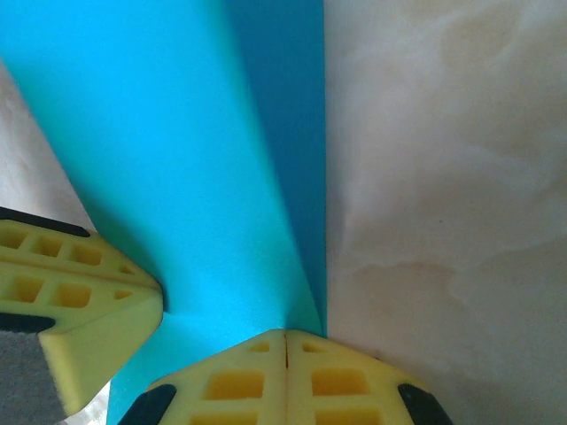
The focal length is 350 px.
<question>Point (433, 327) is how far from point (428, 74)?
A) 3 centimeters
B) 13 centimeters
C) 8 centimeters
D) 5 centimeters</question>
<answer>D)</answer>
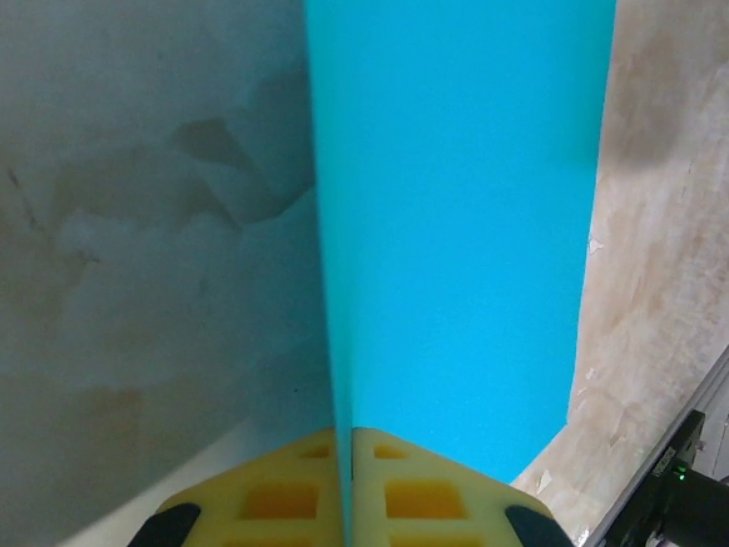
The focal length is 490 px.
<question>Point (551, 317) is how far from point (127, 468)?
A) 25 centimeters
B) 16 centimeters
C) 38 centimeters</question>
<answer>B)</answer>
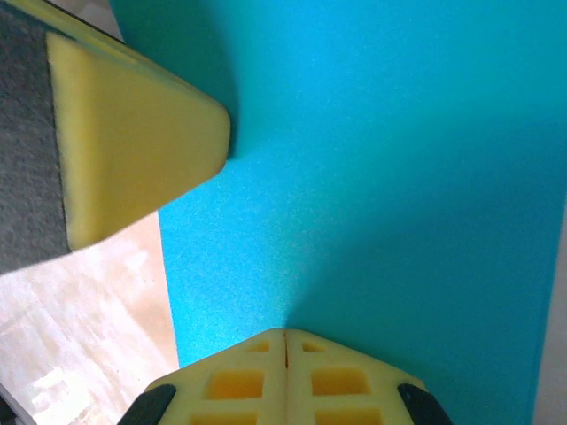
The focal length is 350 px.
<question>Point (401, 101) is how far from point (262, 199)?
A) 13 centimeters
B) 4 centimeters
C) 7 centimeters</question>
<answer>B)</answer>
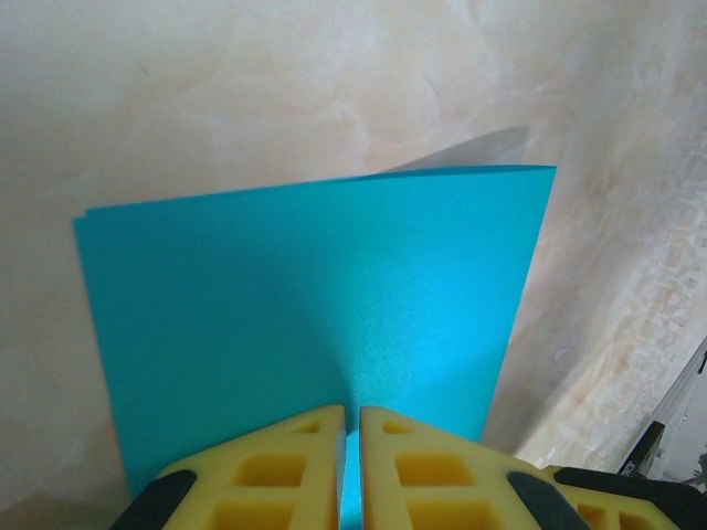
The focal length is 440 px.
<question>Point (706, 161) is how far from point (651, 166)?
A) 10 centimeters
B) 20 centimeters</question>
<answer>A)</answer>
